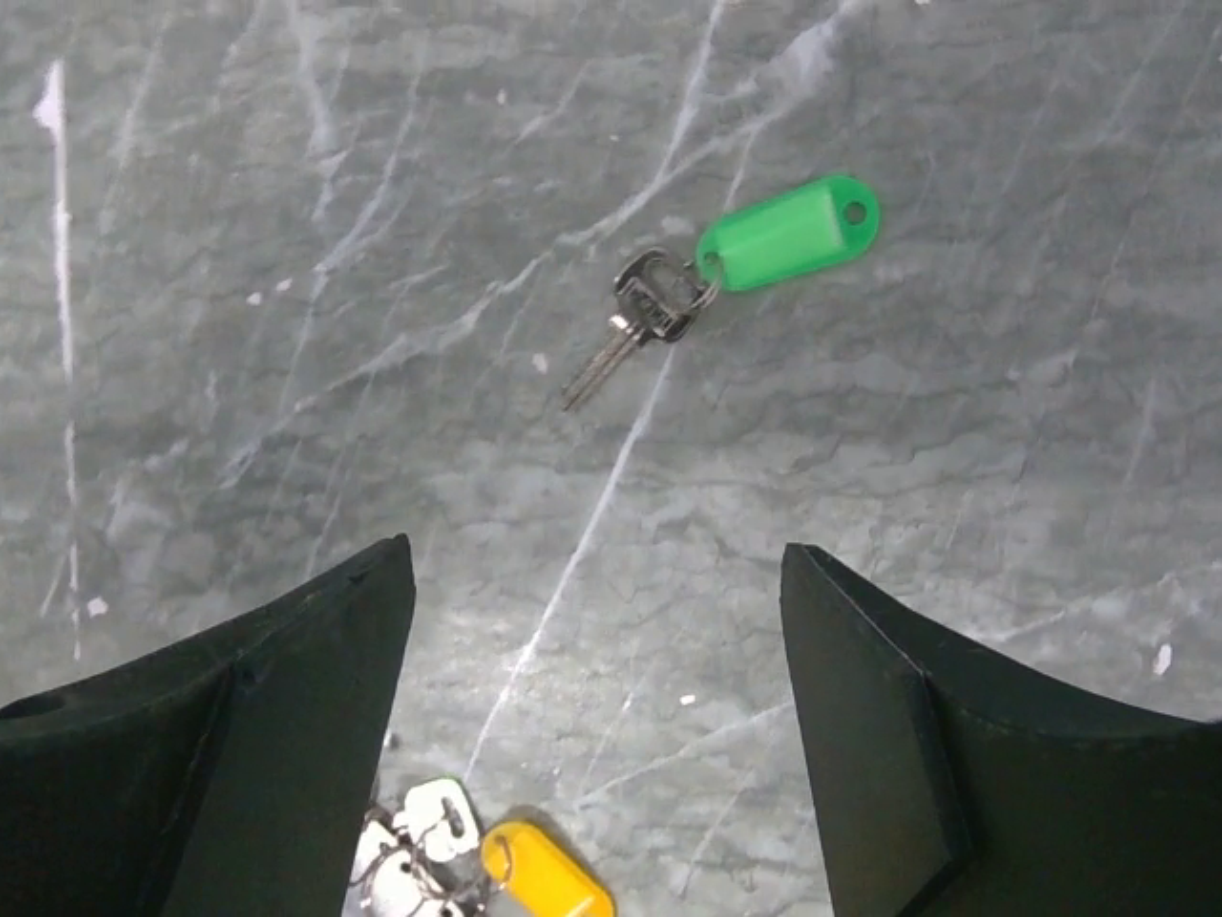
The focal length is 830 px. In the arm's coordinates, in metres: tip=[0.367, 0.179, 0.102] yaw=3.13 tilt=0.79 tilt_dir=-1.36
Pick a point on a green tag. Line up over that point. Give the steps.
Green tag: pixel (797, 234)
Where the gripper would land: (678, 488)
Error right in the picture ≈ 0.032 m
Error up in the picture ≈ 0.070 m
Picture right, in the arm's axes = (cos(yaw), sin(yaw)) = (cos(3.13), sin(3.13)) = (-1.000, 0.012)
Picture up, in the arm's axes = (-sin(yaw), cos(yaw)) = (-0.012, -1.000)
Move = error right × picture right + error up × picture up = 0.032 × (-1.000, 0.012) + 0.070 × (-0.012, -1.000) = (-0.033, -0.070) m
Target = tip + move = (0.367, 0.179) + (-0.033, -0.070) = (0.334, 0.109) m
Length of the move = √((-0.033)² + (-0.070)²) = 0.077 m
Lined up before the move (within 0.02 m)? 0.077 ≥ 0.02, so no
